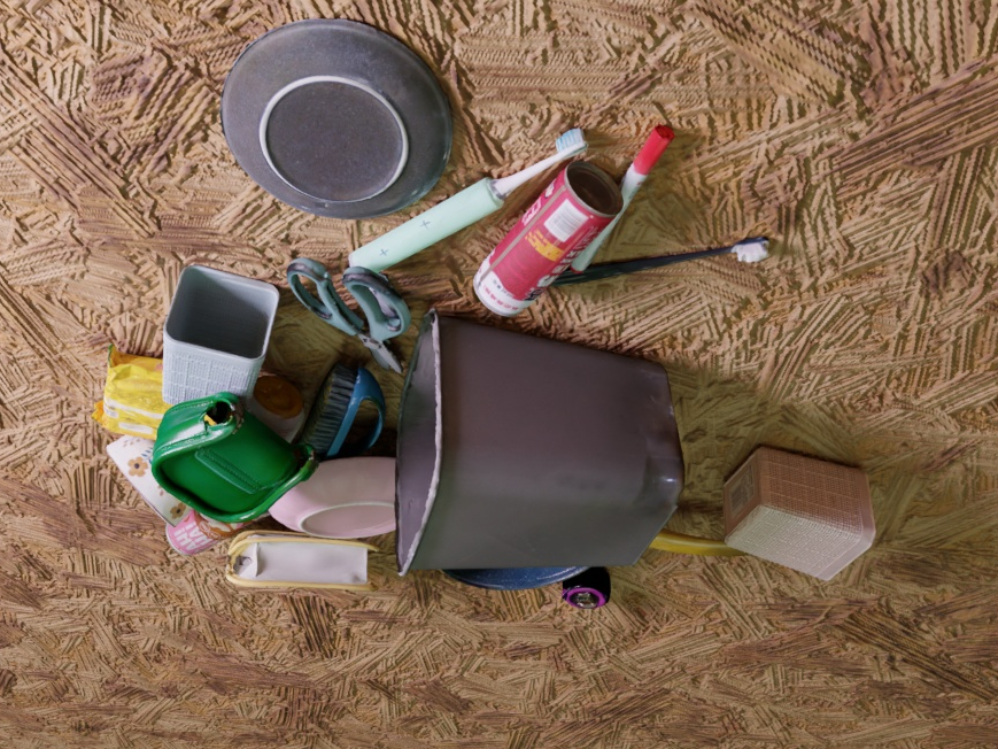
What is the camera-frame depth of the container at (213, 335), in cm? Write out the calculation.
Edge pixels: (198, 264), (198, 398)
True size across the view ≈ 12.2 cm
Size in pixels = 398 - 264 = 134 px
Focal length ≈ 1050 px
Distance = focal length × true size / size in pixels = 1050 × 12.2 / 134 = 95.6 cm
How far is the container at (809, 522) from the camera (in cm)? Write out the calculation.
Edge pixels: (723, 515), (873, 515)
True size across the view ≈ 14.7 cm
Size in pixels = 873 - 723 = 150 px
Distance = focal length × true size / size in pixels = 1050 × 14.7 / 150 = 102.9 cm
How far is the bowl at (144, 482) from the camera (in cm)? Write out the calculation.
Edge pixels: (118, 438), (180, 521)
True size across the view ≈ 11.1 cm
Size in pixels = √((180 - 118)² + (521 - 438)²) = 104 px
Distance = focal length × true size / size in pixels = 1050 × 11.1 / 104 = 112.1 cm
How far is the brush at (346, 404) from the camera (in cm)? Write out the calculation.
Edge pixels: (343, 363), (343, 456)
True size across the view ≈ 9.2 cm
Size in pixels = 456 - 363 = 93 px
Distance = focal length × true size / size in pixels = 1050 × 9.2 / 93 = 103.9 cm
